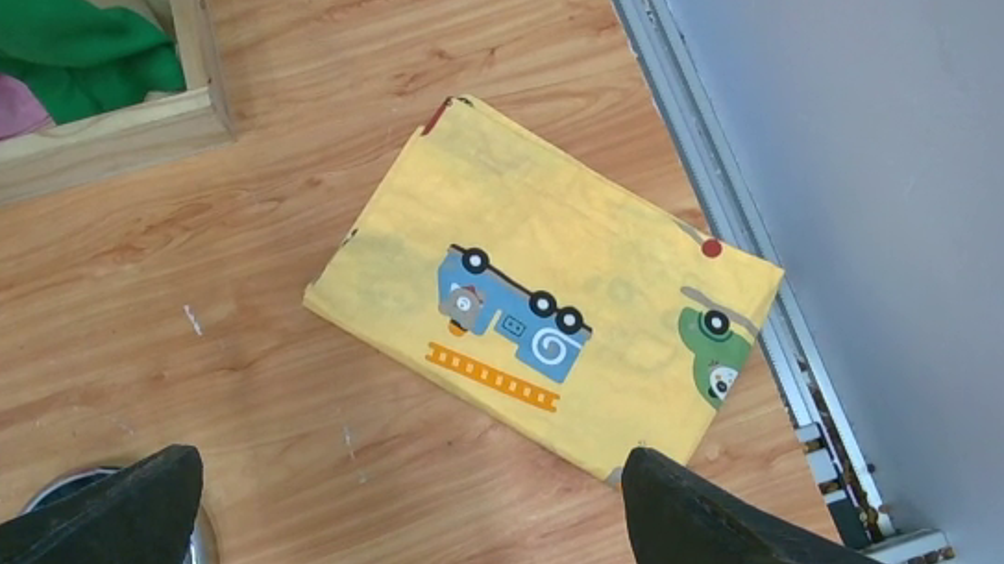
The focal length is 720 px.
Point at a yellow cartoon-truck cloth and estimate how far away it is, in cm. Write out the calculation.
Position in the image: (496, 267)
Edges: (376, 192), (725, 394)
Apparent size = sqrt((725 - 376)**2 + (394 - 192)**2) = 403 px
Real size ~ 28.2 cm
Distance from the camera = focal length * real size / apparent size = 720 * 28.2 / 403 = 50.4 cm
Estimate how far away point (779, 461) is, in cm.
48.1
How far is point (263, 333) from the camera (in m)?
0.518
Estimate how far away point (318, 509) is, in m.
0.491
